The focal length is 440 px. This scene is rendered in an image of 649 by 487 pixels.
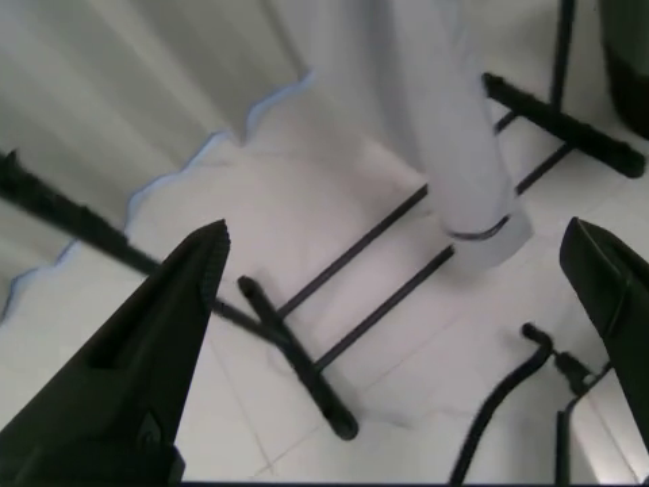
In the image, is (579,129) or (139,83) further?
(139,83)

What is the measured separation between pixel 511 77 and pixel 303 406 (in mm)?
840

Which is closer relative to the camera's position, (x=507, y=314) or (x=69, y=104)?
(x=507, y=314)

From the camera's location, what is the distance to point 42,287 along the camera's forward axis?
3.955ft

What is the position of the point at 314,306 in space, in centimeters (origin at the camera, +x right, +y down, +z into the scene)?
(-1.8, 12.8, 89.7)

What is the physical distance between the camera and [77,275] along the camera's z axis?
1.18 meters

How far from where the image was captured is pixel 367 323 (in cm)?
83.6

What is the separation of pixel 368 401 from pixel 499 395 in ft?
0.73

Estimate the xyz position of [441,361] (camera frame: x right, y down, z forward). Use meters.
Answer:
(0.206, 0.208, 0.757)

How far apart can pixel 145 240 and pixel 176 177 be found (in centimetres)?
19.1

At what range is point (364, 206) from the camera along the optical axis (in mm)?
969

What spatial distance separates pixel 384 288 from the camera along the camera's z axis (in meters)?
0.86

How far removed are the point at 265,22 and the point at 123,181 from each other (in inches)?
21.59

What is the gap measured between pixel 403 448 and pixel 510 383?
0.21 metres

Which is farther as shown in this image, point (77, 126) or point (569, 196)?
point (77, 126)

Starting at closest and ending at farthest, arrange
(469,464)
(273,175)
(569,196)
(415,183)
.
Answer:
(469,464) → (569,196) → (415,183) → (273,175)

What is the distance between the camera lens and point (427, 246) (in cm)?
86.8

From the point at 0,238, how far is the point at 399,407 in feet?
3.31

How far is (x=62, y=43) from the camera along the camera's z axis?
36.31 inches

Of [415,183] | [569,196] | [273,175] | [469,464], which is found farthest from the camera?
[273,175]

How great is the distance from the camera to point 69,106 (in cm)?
101.5

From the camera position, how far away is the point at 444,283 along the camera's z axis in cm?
82.1

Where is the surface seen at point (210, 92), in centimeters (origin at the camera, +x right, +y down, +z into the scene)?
(-27.4, -36.6, 109.3)
